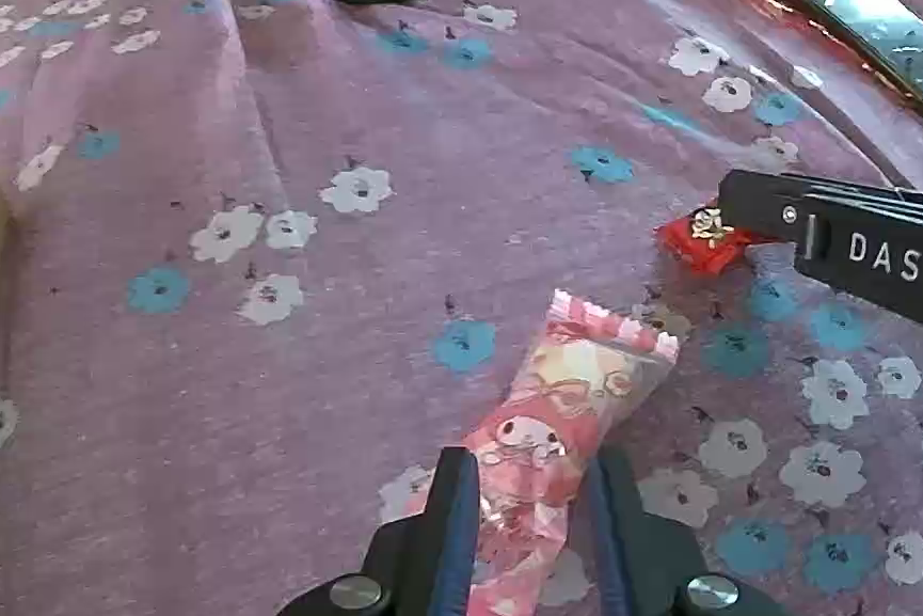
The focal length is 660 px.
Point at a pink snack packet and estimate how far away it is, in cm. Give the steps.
Pixel: (595, 363)
Endpoints: (474, 430), (578, 487)
Apparent span = √((578 − 474)² + (487 − 430)²) = 119 px
Physical span ≈ 2.9 cm
Distance = focal length × physical span / apparent span = 660 × 2.9 / 119 = 16.1 cm
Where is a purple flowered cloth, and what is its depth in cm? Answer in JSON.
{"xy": [299, 228], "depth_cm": 20.9}
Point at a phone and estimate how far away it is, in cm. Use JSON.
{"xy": [904, 50], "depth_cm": 31.0}
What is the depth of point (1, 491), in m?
0.141
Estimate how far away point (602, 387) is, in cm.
16.3
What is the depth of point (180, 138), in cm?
23.1
